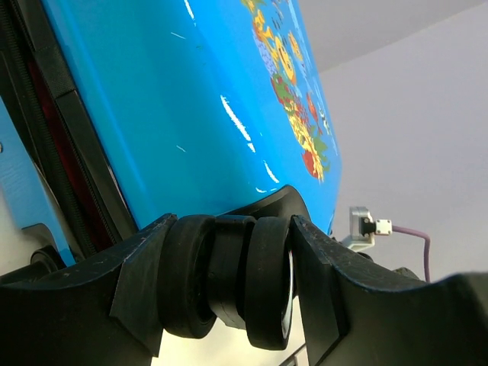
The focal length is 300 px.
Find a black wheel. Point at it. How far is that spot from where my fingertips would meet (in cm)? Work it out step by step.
Where the fingertips would meet: at (234, 219), depth ≈ 14.9 cm
Black wheel: at (187, 316), depth ≈ 10.6 cm
Ahead = object depth - fingertip depth = 10.6 - 14.9 = -4.3 cm
Right of the fingertips ≈ -1.5 cm
Down from the fingertips ≈ 3.0 cm
Distance = sqrt(ahead^2 + right^2 + down^2) = sqrt((-4.3)^2 + (-1.5)^2 + 3.0^2) = 5.5 cm
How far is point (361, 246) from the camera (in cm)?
38.8
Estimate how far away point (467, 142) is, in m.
0.688
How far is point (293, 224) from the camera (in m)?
0.132
